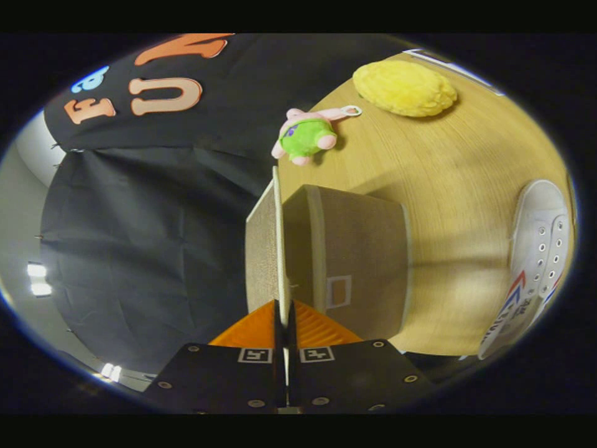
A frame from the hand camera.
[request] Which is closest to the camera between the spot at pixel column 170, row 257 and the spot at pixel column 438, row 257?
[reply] spot at pixel column 438, row 257
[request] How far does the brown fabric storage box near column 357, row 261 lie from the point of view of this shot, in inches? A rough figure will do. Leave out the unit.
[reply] 8
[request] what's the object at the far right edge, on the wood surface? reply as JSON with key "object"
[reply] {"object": "white sneaker"}
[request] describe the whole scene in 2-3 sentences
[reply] A gripper with orange fingers and printed markers is at the wall of an open brown box on a light wood-grain surface. A pink and green plush toy, a fuzzy yellow oval item and a white lace-up style shoe lie nearby. Black cloth covers the left side, with colored letters at the upper left and bright lights reflected or shining at the far left.
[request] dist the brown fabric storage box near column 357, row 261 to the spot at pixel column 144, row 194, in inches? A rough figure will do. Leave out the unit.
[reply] 36
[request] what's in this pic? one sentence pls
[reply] A fisheye view from a gripper holding the edge of a beige-brown box on a wooden surface, with a plush toy, a fuzzy yellow object and a white sneaker around it.
